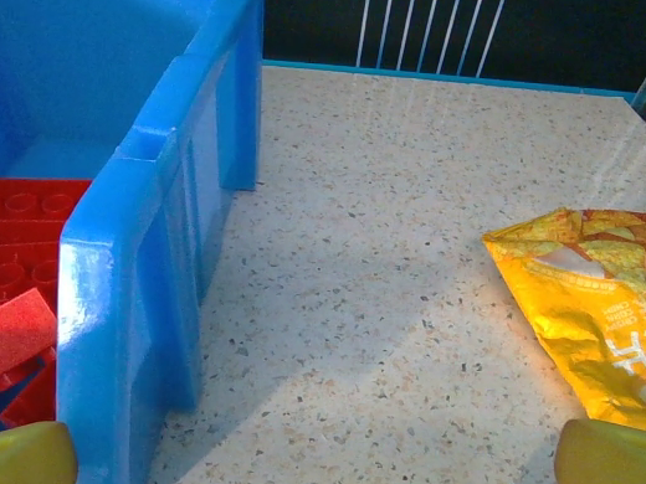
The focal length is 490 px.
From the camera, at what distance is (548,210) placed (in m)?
0.297

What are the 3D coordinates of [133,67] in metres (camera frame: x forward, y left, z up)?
(0.255, 0.099, 0.091)

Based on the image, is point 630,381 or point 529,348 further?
point 529,348

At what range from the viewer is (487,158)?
0.334m

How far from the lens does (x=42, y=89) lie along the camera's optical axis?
0.262 m

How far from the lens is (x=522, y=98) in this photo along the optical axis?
406 millimetres

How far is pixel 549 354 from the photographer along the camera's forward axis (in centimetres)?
20.8

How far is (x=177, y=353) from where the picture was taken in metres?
0.148

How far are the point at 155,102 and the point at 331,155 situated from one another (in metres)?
0.202

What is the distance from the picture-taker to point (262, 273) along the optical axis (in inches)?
9.26

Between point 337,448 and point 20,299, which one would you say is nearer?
point 20,299

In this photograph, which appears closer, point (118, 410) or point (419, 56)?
point (118, 410)

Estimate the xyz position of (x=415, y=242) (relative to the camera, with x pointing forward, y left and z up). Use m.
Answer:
(0.263, -0.049, -0.001)

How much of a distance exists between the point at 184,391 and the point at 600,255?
0.631 feet

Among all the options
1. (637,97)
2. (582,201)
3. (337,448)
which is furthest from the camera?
(637,97)

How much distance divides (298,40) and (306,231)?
24.1 centimetres

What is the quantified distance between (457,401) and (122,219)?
15.6 centimetres

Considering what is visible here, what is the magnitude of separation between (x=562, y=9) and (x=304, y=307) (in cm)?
36.1

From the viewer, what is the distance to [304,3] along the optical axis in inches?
16.21

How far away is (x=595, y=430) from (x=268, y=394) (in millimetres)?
129

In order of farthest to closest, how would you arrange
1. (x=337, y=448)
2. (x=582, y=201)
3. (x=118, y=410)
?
(x=582, y=201) > (x=337, y=448) > (x=118, y=410)

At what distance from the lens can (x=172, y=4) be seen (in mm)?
236

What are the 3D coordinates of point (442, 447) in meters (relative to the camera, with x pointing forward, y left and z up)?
(0.180, -0.045, -0.077)
